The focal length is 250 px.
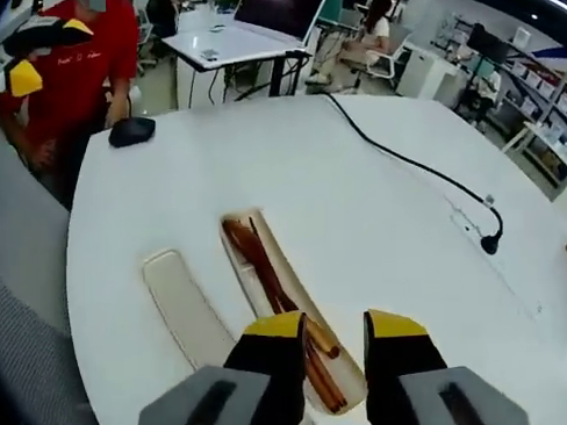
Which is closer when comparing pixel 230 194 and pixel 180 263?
pixel 180 263

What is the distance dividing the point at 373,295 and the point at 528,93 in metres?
5.728

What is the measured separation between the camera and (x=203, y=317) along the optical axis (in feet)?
0.730

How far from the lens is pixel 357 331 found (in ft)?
0.741

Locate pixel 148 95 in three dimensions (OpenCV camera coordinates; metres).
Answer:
(-1.493, -1.179, 2.105)

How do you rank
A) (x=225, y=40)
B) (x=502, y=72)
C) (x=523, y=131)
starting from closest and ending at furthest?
(x=225, y=40) → (x=523, y=131) → (x=502, y=72)

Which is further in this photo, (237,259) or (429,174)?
(429,174)

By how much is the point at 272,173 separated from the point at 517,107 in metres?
5.611

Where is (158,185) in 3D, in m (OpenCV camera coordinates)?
(-0.187, -0.038, 0.329)

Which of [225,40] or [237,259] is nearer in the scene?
[237,259]

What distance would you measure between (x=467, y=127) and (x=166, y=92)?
8.644 ft

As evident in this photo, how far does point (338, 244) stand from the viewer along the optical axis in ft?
0.976

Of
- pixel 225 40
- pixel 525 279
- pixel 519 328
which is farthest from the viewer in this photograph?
pixel 225 40

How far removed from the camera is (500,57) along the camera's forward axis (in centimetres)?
197.4

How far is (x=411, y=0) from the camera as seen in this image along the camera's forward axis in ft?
12.043

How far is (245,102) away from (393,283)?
47.1cm

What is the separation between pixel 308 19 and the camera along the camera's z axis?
43.8cm

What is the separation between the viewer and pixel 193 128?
429 mm

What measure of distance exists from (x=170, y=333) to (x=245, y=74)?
2.645 m

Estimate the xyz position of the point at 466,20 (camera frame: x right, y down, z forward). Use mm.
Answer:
(4264, -4895, 3375)

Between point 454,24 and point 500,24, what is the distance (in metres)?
1.305

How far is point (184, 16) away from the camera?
1911 millimetres

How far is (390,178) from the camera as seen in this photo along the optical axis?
1.306 ft
